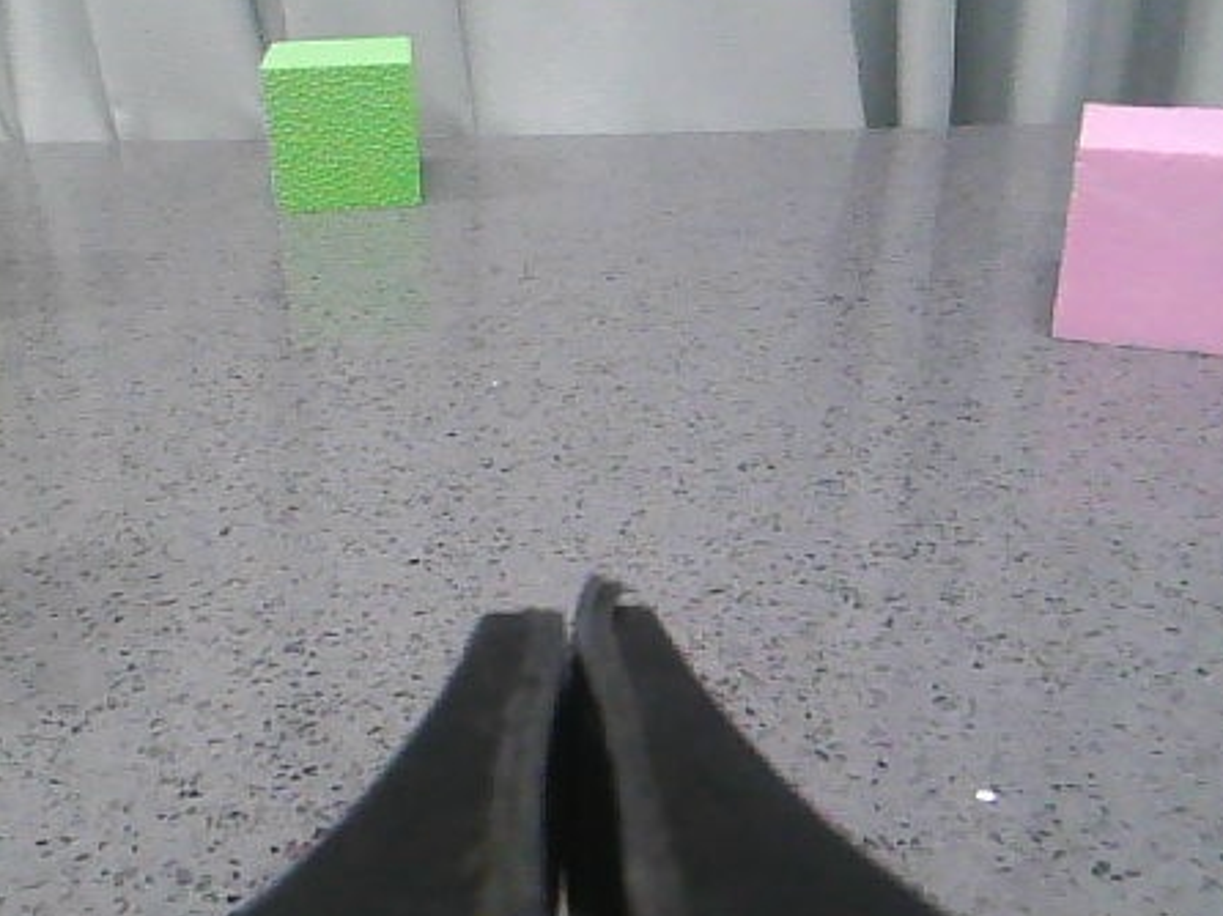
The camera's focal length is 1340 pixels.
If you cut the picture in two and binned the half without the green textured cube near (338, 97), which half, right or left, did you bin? right
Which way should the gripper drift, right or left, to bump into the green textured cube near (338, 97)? left
